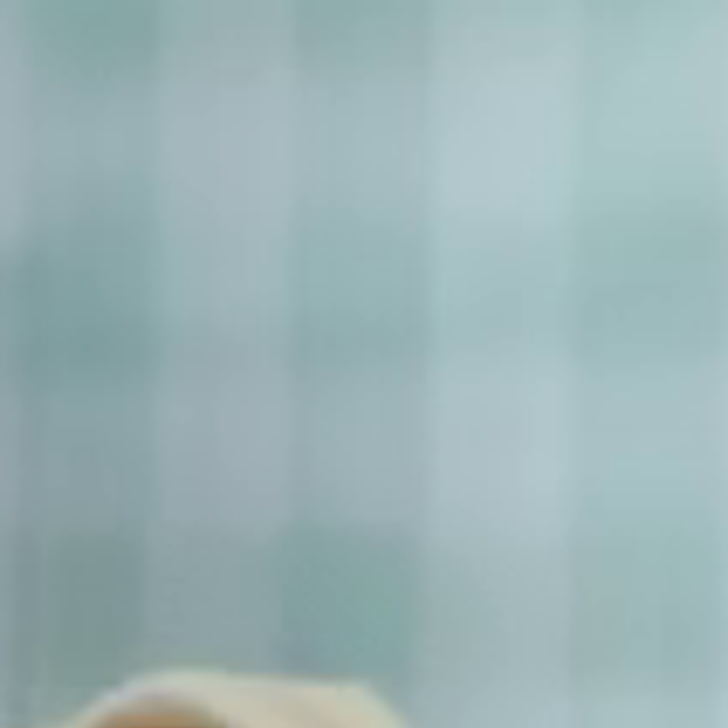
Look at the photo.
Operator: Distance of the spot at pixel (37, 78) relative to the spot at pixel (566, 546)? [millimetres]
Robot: About 200 mm.
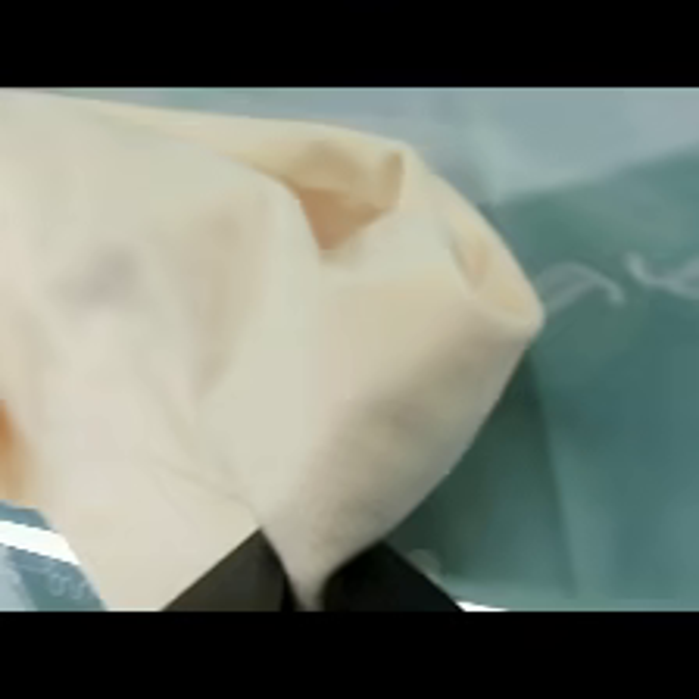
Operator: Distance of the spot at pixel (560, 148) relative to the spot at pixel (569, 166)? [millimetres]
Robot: About 4 mm.
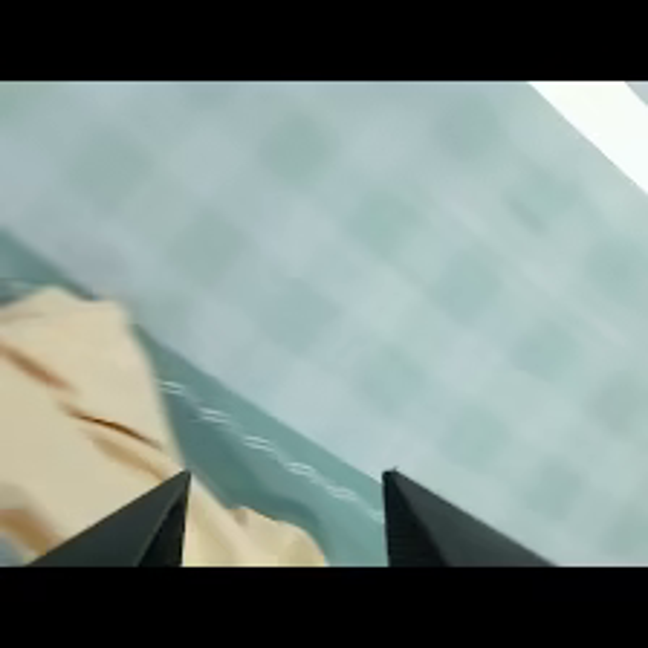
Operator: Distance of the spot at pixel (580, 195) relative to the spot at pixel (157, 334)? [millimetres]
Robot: About 299 mm.
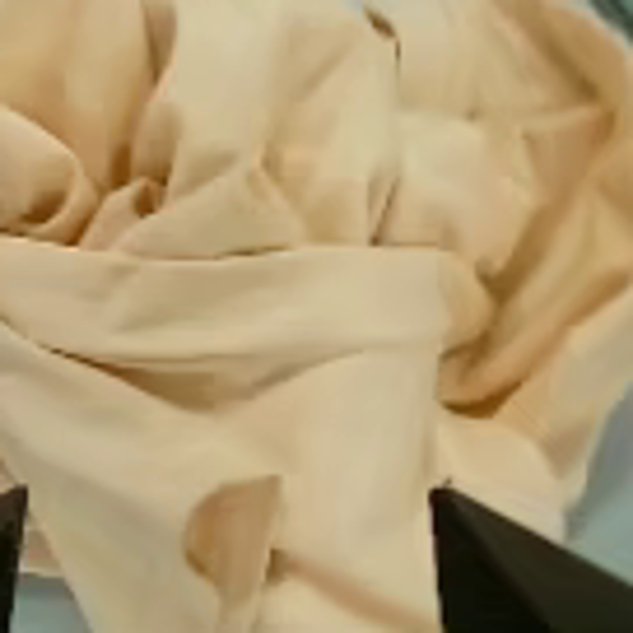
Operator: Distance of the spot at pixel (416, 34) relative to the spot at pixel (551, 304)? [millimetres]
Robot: About 89 mm.
